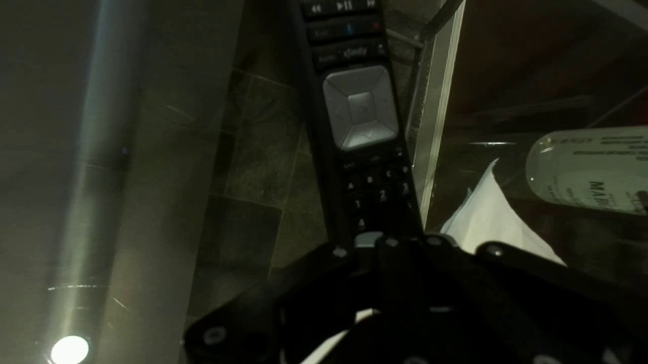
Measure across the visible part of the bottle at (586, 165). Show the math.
True span: about 4.7 cm
Edges: (586, 129), (586, 208)
Span in the image = 208 - 129 = 79 px
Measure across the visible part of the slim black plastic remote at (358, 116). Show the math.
True span: about 4.4 cm
Edges: (306, 126), (398, 109)
Span in the image = sqrt((398 - 306)^2 + (126 - 109)^2) = 94 px
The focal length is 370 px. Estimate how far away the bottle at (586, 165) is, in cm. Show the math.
Distance from the camera = focal length * true span / span in the image = 370 * 4.7 / 79 = 22.0 cm
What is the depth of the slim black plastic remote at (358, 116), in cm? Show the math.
Distance from the camera = focal length * true span / span in the image = 370 * 4.4 / 94 = 17.3 cm
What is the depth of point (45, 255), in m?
0.149
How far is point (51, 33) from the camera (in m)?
0.143
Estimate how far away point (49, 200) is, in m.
0.147
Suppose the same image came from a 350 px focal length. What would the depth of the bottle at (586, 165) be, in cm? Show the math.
Distance from the camera = focal length * true span / span in the image = 350 * 4.7 / 79 = 20.8 cm
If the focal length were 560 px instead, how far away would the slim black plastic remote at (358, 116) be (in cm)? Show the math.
Distance from the camera = focal length * true span / span in the image = 560 * 4.4 / 94 = 26.2 cm
